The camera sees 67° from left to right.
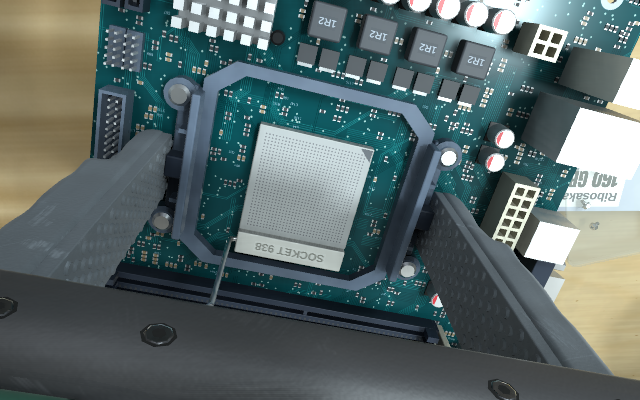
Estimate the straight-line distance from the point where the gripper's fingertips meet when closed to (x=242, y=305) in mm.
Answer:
53

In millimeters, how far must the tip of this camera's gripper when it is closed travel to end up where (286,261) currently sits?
28

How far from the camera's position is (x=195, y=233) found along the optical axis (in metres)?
0.188

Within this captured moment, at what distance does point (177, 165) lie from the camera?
6.60 inches

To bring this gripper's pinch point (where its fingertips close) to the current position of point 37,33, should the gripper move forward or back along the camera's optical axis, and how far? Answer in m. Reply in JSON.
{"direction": "forward", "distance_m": 0.177}

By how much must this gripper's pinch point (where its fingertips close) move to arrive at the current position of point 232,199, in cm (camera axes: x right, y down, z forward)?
(-2.6, 0.3, 0.0)

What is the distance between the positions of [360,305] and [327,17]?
4.57 inches

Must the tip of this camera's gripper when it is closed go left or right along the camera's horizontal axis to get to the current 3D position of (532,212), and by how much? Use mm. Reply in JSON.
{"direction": "right", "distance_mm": 88}

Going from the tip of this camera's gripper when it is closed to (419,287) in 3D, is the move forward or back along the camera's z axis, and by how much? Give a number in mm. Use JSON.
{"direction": "forward", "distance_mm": 19}

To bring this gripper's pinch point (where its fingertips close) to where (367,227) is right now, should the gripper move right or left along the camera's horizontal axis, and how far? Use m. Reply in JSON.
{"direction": "right", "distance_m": 0.026}

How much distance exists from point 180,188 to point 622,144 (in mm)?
146

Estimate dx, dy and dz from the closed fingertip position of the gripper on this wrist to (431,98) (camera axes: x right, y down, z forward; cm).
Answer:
(4.7, -3.3, -1.2)

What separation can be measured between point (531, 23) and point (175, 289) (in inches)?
6.32

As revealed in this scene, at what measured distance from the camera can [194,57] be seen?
0.541 ft

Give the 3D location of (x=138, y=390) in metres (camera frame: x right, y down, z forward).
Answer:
(-0.021, 0.022, 0.057)

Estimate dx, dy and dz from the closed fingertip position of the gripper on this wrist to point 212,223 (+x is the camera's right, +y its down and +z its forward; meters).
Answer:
(-0.034, 0.012, 0.004)

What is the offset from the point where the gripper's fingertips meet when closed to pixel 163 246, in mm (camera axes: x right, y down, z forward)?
(-54, 21, 7)

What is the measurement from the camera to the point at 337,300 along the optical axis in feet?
0.675

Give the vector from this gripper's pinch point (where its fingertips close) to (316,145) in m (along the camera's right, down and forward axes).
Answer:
(0.006, -0.016, -0.011)

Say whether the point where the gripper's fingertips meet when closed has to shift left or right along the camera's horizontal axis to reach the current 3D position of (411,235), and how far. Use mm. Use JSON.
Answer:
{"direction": "right", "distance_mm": 41}
